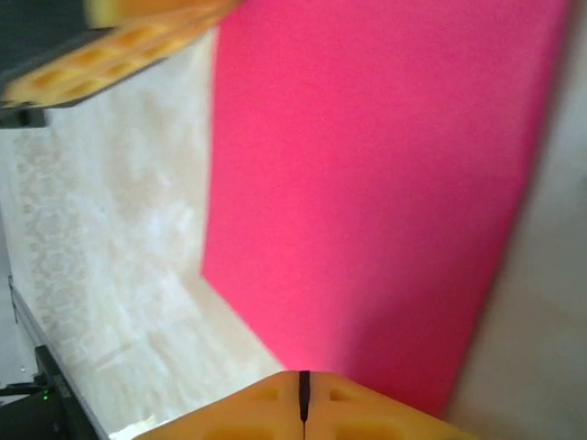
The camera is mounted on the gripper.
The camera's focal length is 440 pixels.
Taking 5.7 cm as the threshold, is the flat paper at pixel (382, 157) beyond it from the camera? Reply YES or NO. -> YES
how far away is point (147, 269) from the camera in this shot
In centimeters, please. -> 20.0 cm
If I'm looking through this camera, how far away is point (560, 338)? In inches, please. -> 2.6 in
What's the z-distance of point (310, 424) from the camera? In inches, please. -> 2.7 in
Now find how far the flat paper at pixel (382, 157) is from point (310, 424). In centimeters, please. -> 5.1 cm
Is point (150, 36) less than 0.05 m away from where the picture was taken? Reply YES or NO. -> NO
